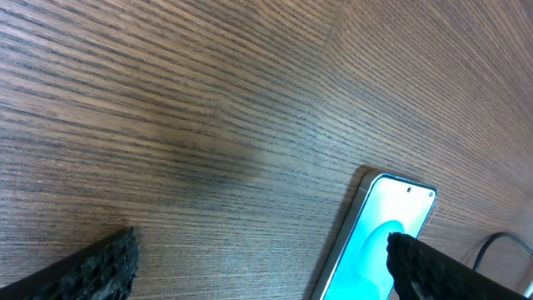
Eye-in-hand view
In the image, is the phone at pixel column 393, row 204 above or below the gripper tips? In the image, the phone at pixel column 393, row 204 is above the gripper tips.
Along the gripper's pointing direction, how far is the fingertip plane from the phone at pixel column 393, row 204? Along the tool axis, the phone at pixel column 393, row 204 sits beyond the tool tip by 5.6cm.
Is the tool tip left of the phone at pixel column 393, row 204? yes
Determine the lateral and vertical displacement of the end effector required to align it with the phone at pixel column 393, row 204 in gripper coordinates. In the tool frame, pointing the fingers straight at the phone at pixel column 393, row 204 calls for a shift of 7.4cm right and 2.5cm down.
